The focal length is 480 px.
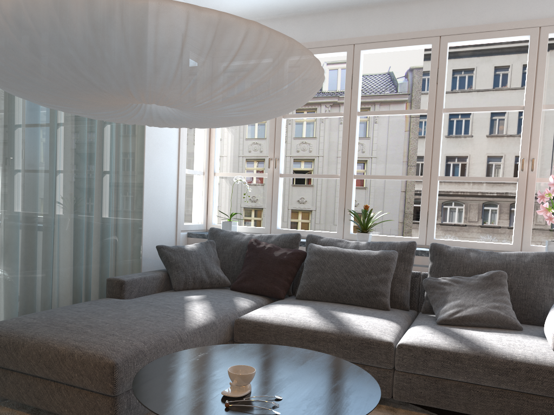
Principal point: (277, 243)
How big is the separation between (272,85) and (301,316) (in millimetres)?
1525

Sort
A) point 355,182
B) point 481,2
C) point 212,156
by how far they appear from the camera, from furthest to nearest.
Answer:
point 355,182 → point 212,156 → point 481,2

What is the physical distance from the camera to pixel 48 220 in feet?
9.83

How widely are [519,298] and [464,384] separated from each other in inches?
34.7

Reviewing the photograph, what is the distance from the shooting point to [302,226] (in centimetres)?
6340

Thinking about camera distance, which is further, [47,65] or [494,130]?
[494,130]

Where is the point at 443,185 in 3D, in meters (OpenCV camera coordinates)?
(19.48, -6.78, 56.01)

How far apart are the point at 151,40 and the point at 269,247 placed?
7.64 feet

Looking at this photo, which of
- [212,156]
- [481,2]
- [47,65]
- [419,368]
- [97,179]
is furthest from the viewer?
[212,156]

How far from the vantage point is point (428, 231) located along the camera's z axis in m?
3.85

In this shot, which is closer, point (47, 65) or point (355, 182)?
point (47, 65)

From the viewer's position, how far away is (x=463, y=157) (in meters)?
54.7

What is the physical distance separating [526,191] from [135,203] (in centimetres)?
296

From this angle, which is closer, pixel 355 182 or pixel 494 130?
pixel 355 182

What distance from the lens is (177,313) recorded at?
276 cm

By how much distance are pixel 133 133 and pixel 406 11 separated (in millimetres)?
2369

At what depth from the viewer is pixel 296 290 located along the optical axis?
3.57 m

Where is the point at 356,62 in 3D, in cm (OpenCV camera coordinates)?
(67, -152, 401)

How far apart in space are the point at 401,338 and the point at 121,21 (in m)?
2.10

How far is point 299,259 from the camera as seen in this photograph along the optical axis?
352 cm

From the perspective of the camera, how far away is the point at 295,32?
423 centimetres

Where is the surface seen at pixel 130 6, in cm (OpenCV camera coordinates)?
(-40, -66, 132)

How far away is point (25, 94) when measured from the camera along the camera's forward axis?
188 centimetres
